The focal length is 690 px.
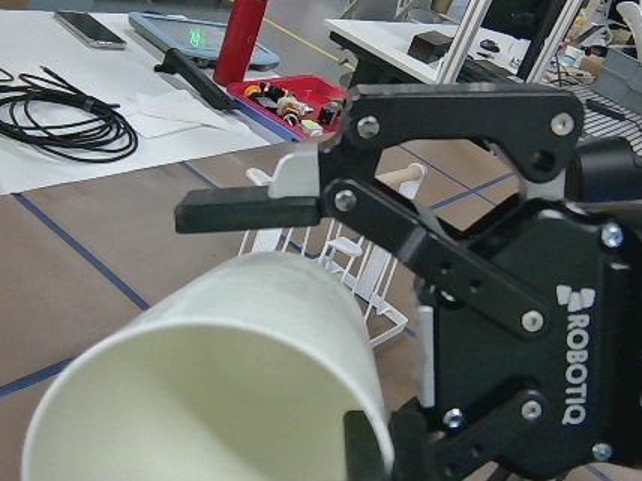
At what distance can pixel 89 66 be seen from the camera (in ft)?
4.166

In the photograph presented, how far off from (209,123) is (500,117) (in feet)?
3.666

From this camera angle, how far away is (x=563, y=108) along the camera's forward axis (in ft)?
0.547

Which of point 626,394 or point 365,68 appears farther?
point 365,68

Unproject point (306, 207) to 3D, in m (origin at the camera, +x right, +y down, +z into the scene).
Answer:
(-0.004, -0.008, 0.173)

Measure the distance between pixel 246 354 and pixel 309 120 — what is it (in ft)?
3.771

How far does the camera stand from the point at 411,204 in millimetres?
190

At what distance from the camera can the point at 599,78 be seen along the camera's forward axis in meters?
2.311

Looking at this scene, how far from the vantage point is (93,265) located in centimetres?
69.3

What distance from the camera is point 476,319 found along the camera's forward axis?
18.1 cm

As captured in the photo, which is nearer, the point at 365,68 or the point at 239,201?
the point at 239,201

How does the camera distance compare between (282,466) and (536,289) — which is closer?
(536,289)

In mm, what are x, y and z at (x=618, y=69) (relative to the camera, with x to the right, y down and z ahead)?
(1000, -574, 2272)

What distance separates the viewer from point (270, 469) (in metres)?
0.211

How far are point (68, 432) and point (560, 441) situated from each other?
12.9 centimetres

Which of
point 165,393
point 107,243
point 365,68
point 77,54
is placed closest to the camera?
point 165,393

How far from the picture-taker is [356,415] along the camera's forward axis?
0.156 metres

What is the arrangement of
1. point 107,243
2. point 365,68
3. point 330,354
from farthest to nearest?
1. point 365,68
2. point 107,243
3. point 330,354

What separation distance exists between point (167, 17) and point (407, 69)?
0.764 m

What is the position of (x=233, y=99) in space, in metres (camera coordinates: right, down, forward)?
(-0.166, -0.268, 1.308)

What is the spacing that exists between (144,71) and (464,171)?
0.643 metres

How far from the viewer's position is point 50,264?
26.47 inches

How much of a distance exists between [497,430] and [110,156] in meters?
0.933
